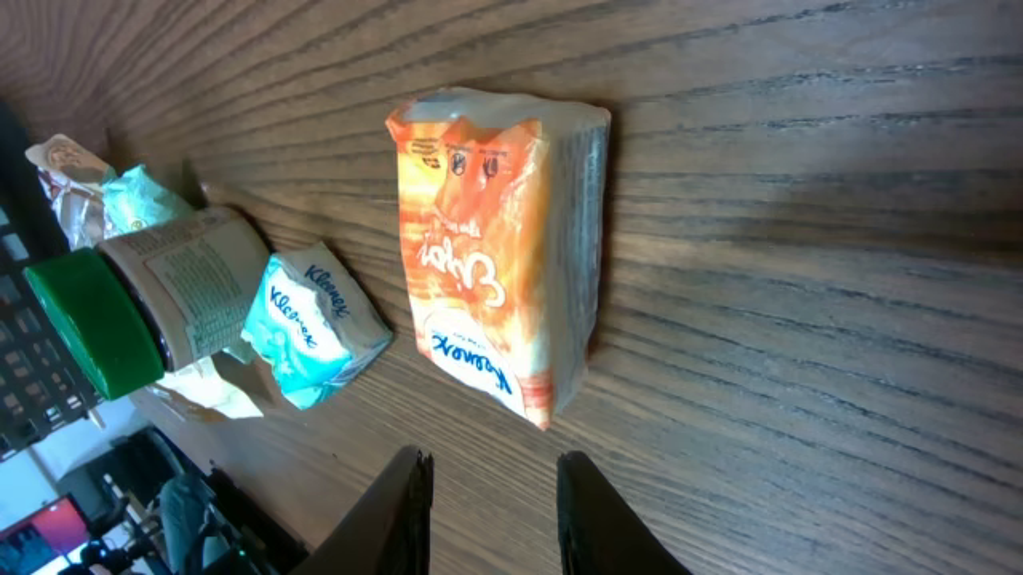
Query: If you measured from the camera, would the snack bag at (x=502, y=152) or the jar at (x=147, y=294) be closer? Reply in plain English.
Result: From the camera's viewpoint, the closer of the snack bag at (x=502, y=152) and the jar at (x=147, y=294) is the snack bag.
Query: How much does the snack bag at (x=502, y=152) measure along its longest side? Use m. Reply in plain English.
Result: Taking its longest dimension, the snack bag at (x=502, y=152) measures about 0.072 m.
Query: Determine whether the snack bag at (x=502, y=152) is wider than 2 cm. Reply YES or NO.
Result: YES.
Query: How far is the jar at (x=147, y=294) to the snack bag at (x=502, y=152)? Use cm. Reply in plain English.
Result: The jar at (x=147, y=294) and the snack bag at (x=502, y=152) are 18.8 cm apart.
